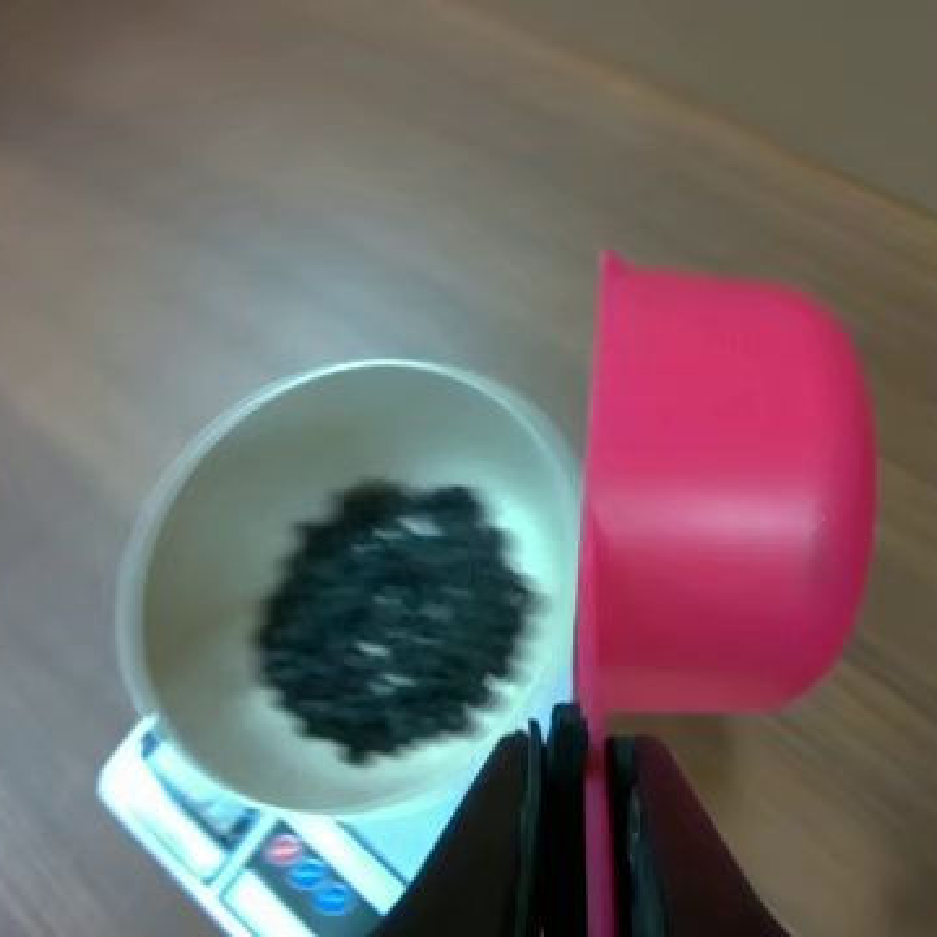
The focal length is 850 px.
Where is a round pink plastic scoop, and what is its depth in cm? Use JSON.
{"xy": [730, 495], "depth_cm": 12.3}
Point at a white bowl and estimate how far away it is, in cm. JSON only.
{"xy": [404, 420], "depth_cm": 35.4}
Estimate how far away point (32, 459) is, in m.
0.455
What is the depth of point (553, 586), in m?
0.352
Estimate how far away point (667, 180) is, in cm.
48.7
